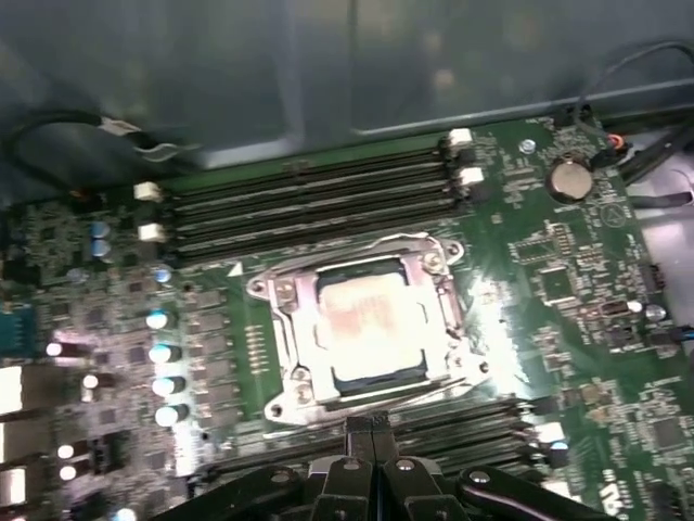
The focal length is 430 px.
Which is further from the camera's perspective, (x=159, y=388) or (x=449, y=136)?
(x=449, y=136)

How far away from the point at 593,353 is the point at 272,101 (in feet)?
0.60

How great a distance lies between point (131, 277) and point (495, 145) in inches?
7.48

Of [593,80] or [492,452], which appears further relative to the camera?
[593,80]

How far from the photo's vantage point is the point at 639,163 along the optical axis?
22.9cm

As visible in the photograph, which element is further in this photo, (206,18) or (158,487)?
(158,487)

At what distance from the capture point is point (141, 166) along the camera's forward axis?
20.1 cm

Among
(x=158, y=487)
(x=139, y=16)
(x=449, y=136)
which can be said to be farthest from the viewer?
(x=449, y=136)

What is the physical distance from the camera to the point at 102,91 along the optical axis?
0.505ft

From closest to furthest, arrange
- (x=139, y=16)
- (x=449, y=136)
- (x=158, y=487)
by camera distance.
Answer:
1. (x=139, y=16)
2. (x=158, y=487)
3. (x=449, y=136)

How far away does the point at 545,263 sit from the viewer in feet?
0.68

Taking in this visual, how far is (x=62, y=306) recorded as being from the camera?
195mm

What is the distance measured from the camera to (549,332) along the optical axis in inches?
7.83

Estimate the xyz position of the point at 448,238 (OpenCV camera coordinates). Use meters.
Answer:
(0.050, -0.013, 0.208)

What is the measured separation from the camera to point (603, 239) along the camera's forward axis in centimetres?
21.0

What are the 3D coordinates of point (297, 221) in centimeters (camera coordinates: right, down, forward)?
(-2.3, -2.1, 20.6)

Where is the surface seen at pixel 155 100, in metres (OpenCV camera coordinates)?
(-0.073, -0.063, 0.164)

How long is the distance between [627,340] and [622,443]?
4.6 centimetres

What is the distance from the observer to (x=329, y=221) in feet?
0.68

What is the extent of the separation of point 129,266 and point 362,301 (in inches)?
4.34

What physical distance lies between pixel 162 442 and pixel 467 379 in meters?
0.14

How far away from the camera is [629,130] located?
241 millimetres

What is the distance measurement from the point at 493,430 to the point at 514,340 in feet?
0.14
